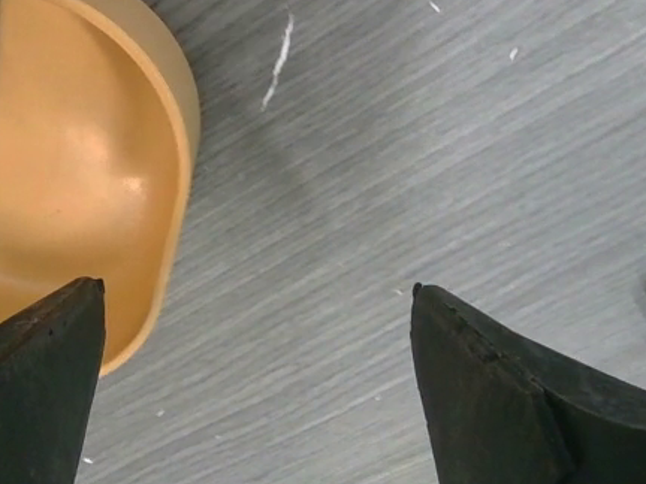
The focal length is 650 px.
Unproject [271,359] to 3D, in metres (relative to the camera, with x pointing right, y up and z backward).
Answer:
(-0.018, -0.039, -0.215)

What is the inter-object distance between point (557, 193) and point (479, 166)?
2.5 cm

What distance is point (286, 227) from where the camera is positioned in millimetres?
192

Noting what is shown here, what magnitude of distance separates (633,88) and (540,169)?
0.102 ft

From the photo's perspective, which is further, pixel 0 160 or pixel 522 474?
pixel 0 160

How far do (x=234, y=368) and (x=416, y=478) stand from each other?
0.08 metres

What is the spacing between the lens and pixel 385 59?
16.9 cm

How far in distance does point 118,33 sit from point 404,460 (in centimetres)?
18.3

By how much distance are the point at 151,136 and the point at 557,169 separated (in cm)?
11.3

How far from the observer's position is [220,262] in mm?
196

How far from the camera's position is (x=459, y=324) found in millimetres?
114

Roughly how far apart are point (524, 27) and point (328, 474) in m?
0.17

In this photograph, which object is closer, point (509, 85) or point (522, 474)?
point (522, 474)

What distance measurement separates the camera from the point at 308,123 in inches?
6.93

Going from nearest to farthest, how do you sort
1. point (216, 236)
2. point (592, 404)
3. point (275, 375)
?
point (592, 404)
point (216, 236)
point (275, 375)

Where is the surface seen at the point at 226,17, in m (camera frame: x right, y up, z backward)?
(-0.025, 0.057, -0.160)

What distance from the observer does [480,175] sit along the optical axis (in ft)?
0.61

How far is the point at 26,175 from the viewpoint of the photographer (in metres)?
0.17

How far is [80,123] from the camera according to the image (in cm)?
16.7

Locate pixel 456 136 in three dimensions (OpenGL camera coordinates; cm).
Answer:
(3.6, 2.9, -18.1)

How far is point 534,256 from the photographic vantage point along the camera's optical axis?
0.20m

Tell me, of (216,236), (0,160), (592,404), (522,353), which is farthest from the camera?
(216,236)

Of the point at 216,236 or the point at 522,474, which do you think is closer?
the point at 522,474
